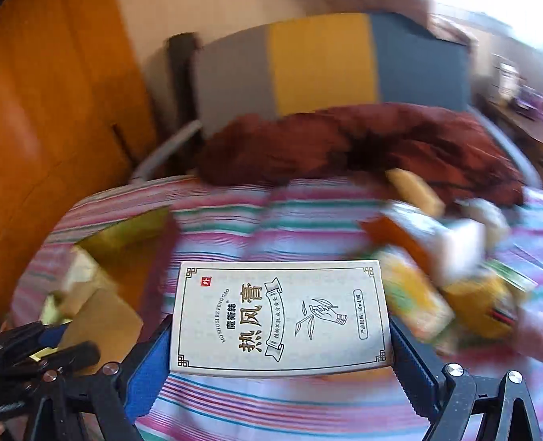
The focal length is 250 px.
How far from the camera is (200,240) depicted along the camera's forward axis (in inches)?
14.91

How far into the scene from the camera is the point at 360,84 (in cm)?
75.2

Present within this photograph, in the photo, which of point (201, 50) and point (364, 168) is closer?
point (364, 168)

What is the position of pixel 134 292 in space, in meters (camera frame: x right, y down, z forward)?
(-0.234, 0.117, 0.355)

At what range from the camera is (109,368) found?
6.0 cm

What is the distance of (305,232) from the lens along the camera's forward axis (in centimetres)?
32.9

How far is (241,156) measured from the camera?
0.422 metres

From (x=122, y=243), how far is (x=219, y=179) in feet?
0.805

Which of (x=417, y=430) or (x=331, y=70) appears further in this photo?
(x=331, y=70)

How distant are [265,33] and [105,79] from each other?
2.738 ft

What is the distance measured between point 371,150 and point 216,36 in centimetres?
104.4

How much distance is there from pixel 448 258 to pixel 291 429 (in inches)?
8.23

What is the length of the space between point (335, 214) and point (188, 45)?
1.121m

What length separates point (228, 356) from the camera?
8.2 centimetres

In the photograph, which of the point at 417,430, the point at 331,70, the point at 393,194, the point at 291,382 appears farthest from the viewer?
the point at 331,70

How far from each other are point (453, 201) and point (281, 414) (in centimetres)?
33.3

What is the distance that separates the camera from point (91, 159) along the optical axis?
0.882 m

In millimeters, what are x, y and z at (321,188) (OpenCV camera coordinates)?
(81, -53, 394)

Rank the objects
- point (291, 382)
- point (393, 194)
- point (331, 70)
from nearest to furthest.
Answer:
1. point (291, 382)
2. point (393, 194)
3. point (331, 70)

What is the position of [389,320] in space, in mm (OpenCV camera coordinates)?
(51, 42, 91)

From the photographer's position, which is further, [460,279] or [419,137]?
[419,137]

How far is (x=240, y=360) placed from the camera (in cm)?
8.1

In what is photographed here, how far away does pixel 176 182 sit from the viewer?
0.586m
